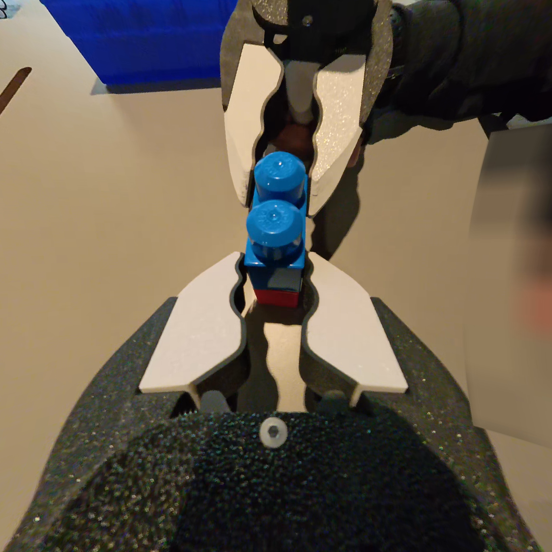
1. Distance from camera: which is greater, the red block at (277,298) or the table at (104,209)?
the table
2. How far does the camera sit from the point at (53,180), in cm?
approximately 24.9 cm
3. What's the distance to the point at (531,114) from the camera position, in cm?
approximately 25.7 cm
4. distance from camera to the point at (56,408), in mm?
approximately 163 mm
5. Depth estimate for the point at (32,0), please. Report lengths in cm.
approximately 42.5 cm
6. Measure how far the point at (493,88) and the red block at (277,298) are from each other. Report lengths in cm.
approximately 31.0 cm
